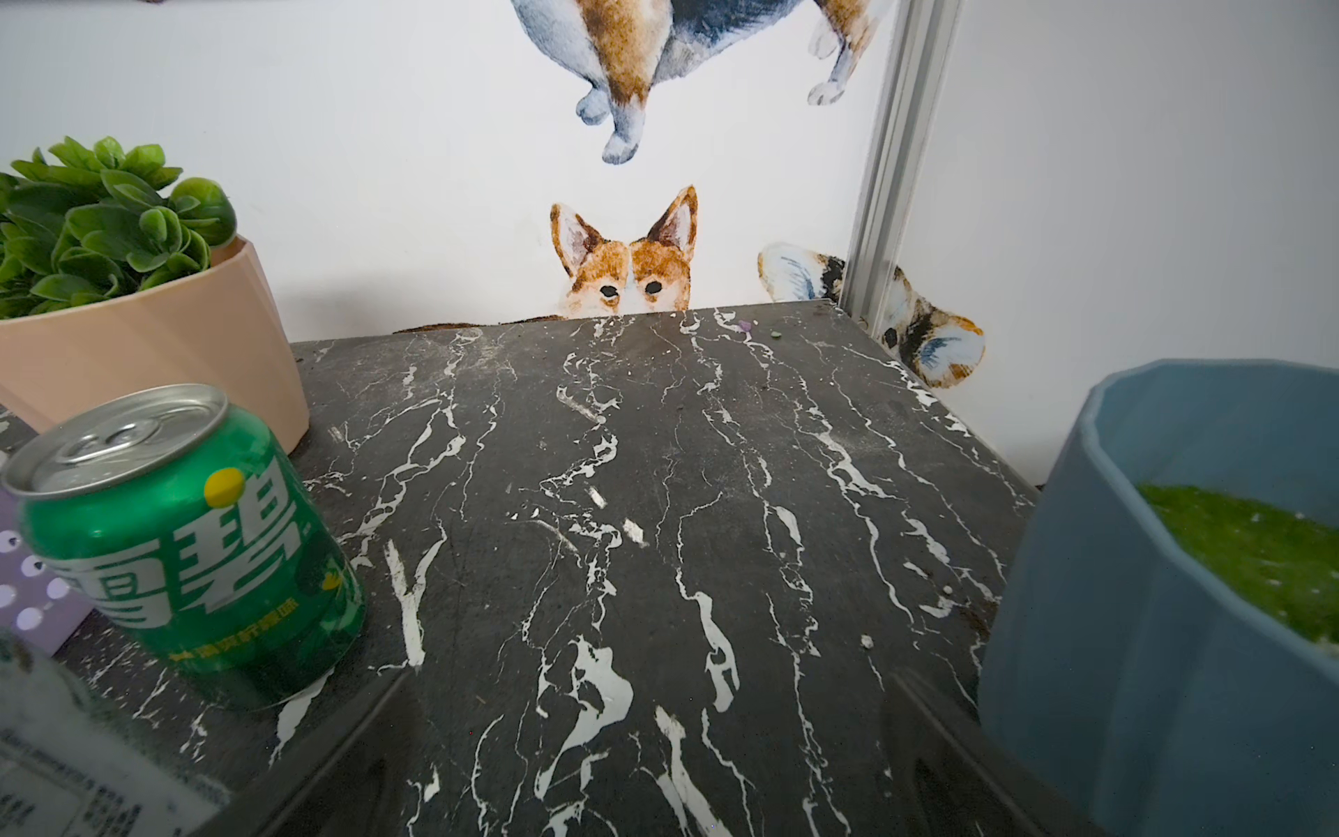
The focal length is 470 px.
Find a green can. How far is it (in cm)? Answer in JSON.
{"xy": [169, 515], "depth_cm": 14.0}
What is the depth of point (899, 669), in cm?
19.8
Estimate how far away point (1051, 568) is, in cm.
12.8
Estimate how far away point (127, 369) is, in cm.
23.3
